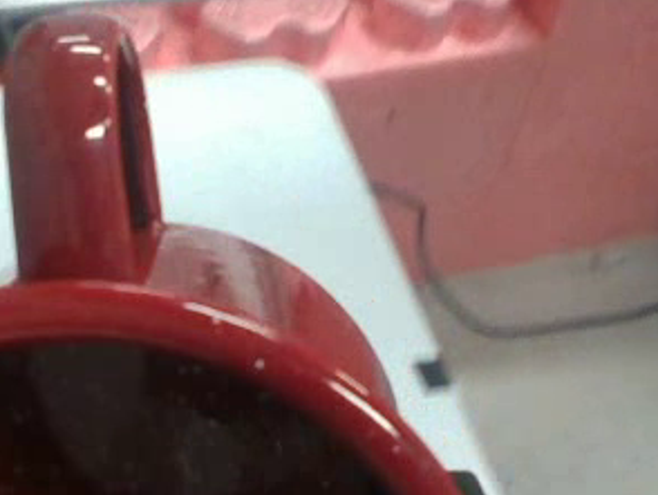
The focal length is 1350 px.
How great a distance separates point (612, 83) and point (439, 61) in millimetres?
189

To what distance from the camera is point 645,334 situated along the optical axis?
54.48 inches

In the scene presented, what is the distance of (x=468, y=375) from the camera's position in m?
1.323

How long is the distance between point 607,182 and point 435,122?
9.85 inches

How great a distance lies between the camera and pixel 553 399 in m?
1.316

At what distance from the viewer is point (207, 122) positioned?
66.9cm

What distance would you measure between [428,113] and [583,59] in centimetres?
13.8

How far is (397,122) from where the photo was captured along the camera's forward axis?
116.7 cm

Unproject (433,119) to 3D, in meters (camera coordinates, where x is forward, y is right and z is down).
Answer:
(1.180, 0.088, -0.109)

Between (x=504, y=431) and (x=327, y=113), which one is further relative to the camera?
(x=504, y=431)

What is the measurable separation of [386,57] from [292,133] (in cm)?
45.6

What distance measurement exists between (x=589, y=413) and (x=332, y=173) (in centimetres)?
72.2

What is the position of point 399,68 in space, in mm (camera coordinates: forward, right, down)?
(1113, 56, -145)

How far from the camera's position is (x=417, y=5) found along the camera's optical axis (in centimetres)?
109.9

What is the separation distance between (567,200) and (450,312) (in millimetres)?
156

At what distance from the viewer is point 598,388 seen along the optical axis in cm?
133.2

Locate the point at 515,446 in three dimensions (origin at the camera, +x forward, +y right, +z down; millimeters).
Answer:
(1276, 172, 186)

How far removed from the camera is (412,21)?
1.104 m

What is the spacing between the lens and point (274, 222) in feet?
2.081
